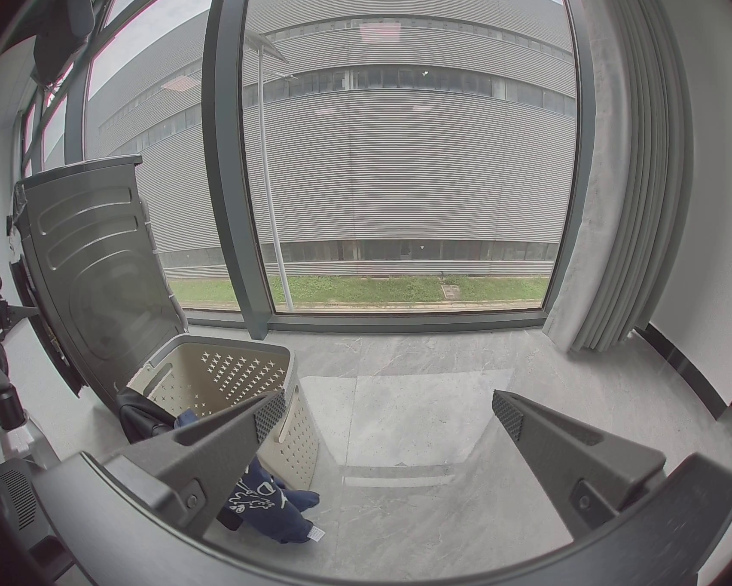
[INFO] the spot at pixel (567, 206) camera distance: 29 inches.
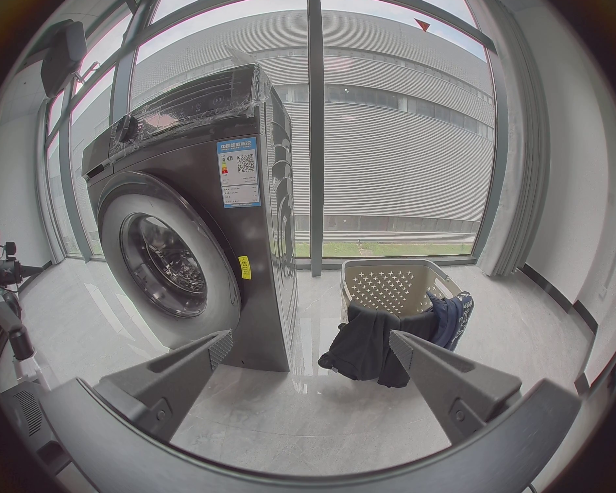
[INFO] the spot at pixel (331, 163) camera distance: 37 inches.
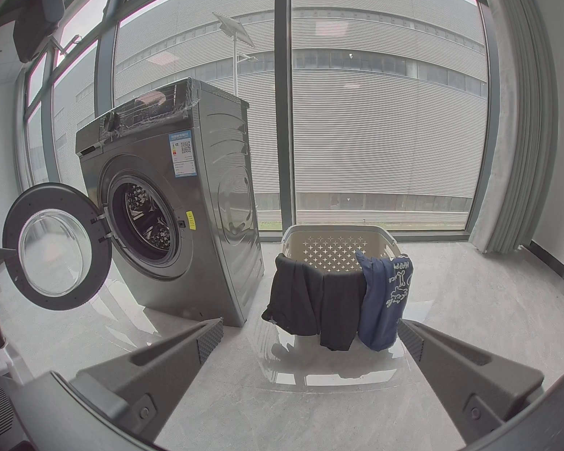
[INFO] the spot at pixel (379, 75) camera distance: 33 inches.
